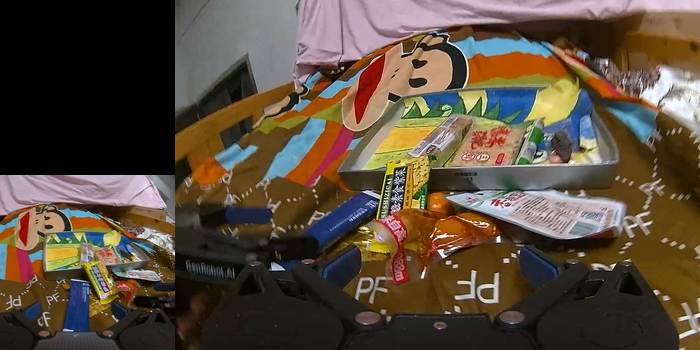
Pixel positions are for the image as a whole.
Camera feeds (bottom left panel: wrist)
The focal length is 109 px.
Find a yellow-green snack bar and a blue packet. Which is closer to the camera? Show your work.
Yellow-green snack bar: at (101, 280), depth ≈ 23.7 cm
Blue packet: at (78, 305), depth ≈ 18.0 cm
Comparison: 18.0 < 23.7
Closer to the camera: blue packet
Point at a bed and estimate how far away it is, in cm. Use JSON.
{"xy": [1, 294], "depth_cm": 17.2}
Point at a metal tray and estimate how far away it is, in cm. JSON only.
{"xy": [61, 275], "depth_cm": 27.1}
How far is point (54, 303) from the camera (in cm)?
20.2
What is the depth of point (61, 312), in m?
0.179
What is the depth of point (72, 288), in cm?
22.0
